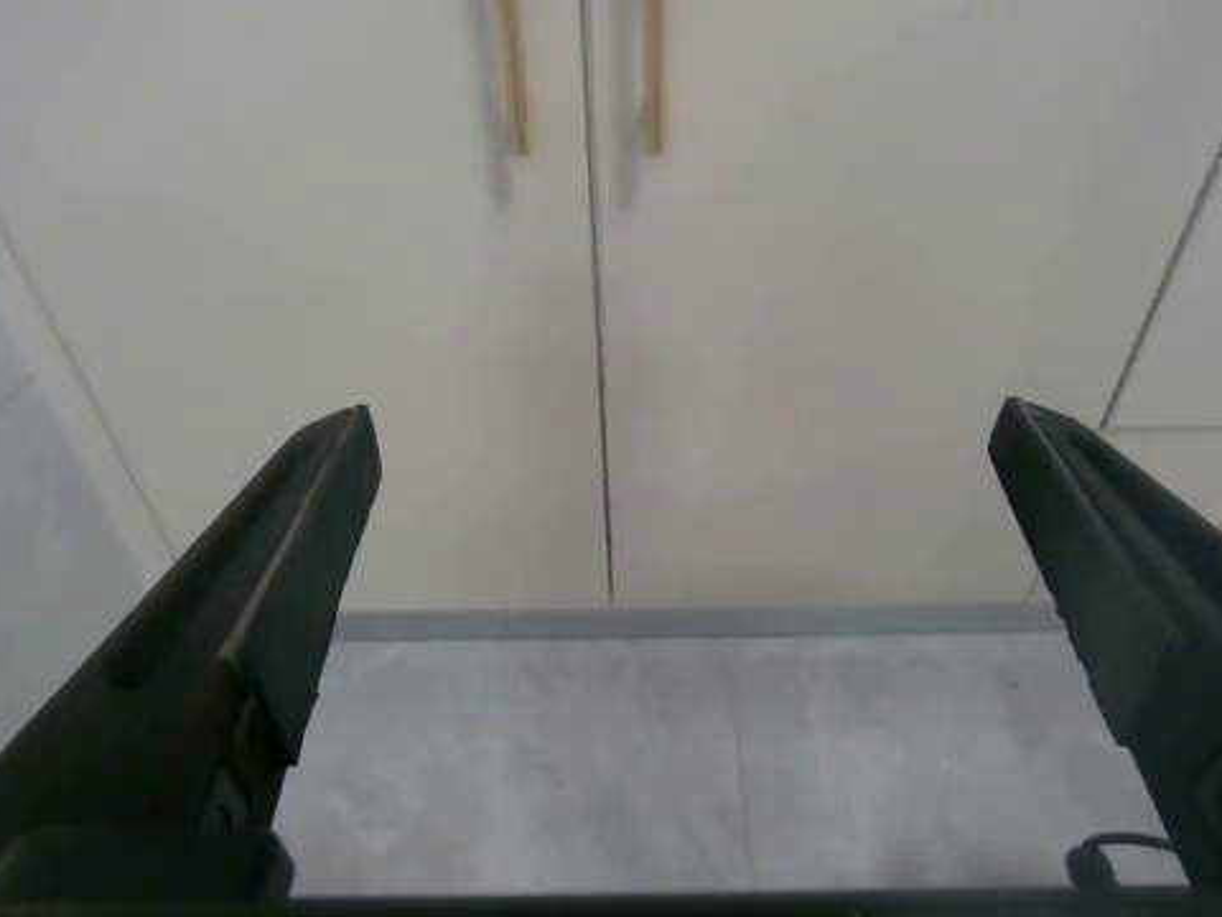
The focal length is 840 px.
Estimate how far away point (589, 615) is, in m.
0.889
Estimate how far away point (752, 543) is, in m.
0.754
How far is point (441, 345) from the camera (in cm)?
61.4
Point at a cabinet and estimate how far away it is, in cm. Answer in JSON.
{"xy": [836, 306], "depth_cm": 60.0}
